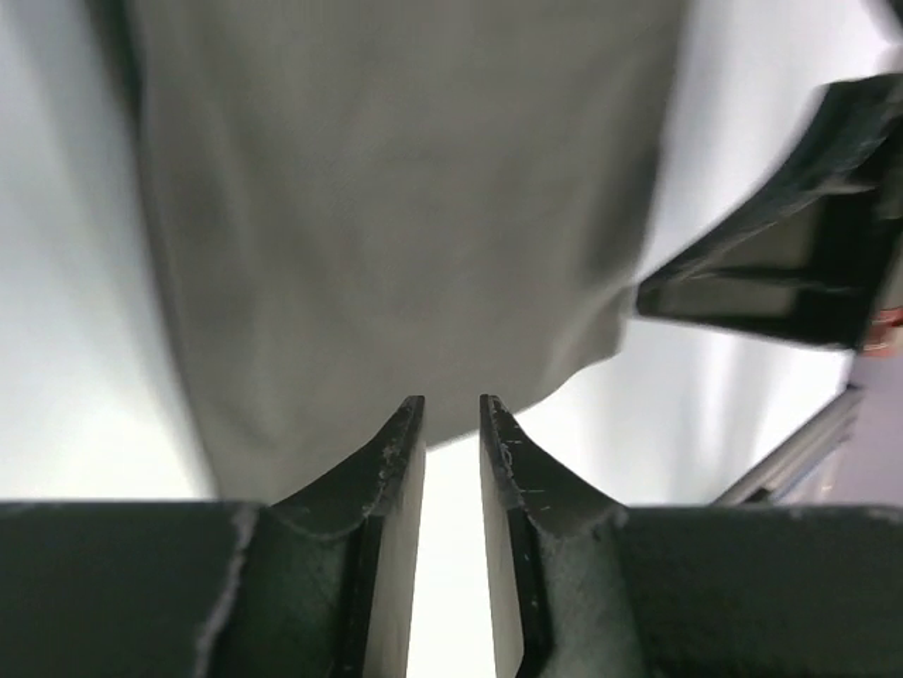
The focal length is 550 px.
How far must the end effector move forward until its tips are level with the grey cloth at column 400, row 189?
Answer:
87 mm.
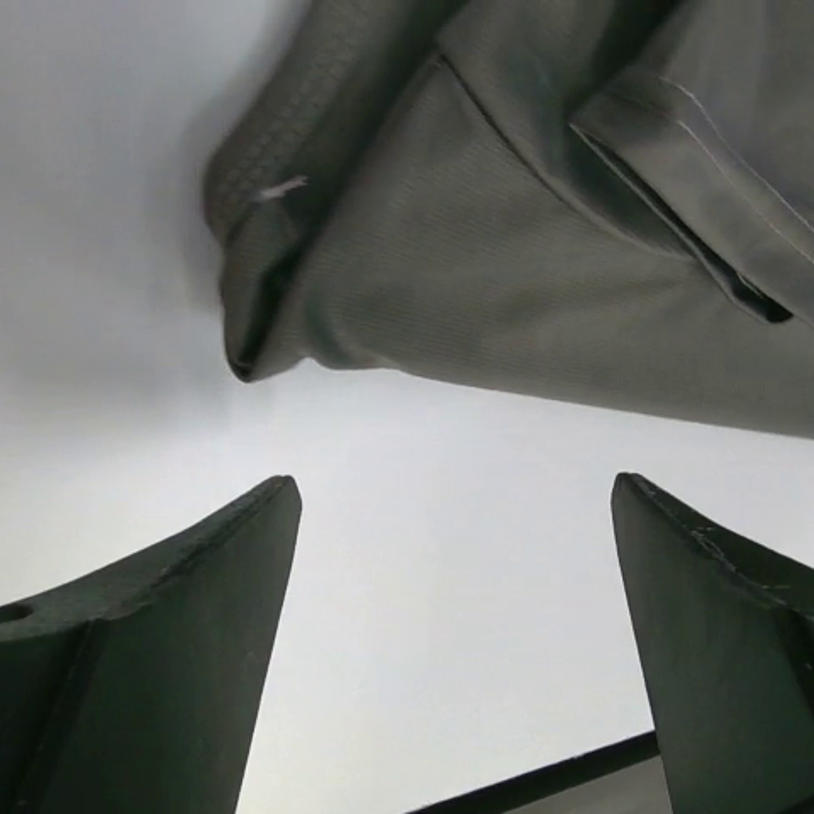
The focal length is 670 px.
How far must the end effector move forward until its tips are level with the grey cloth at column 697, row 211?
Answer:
51 mm.
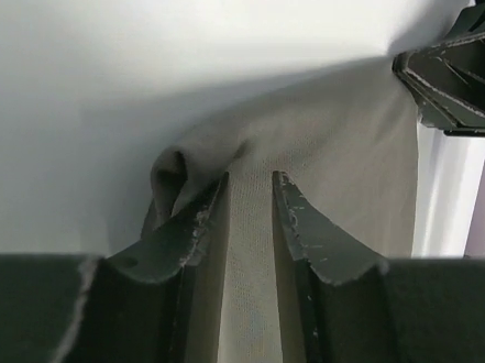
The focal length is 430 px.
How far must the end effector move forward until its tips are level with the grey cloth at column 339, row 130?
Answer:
54 mm.
